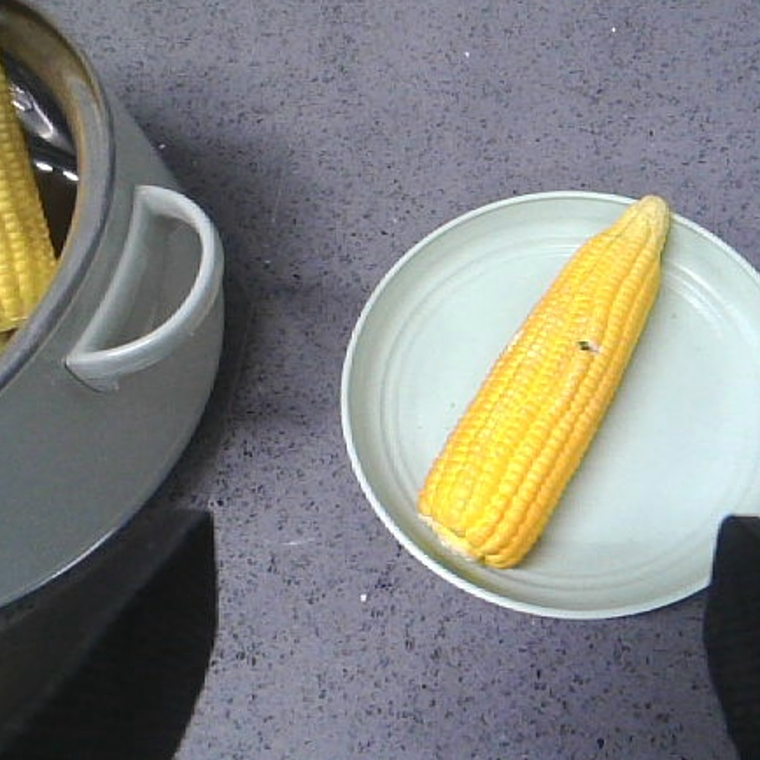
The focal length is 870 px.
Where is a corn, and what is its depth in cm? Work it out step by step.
Position in the image: (496, 482)
Endpoints: (506, 346), (610, 402)
Size in pixels = √((610 - 506)² + (402 - 346)²) = 118 px
Actual size ≈ 4.7 cm
Distance = focal length × actual size / size in pixels = 870 × 4.7 / 118 = 34.7 cm
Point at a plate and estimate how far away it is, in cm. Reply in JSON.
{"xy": [703, 440], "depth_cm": 36.9}
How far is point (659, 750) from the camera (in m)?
0.327
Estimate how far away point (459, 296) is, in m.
0.404
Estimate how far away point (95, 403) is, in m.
0.298
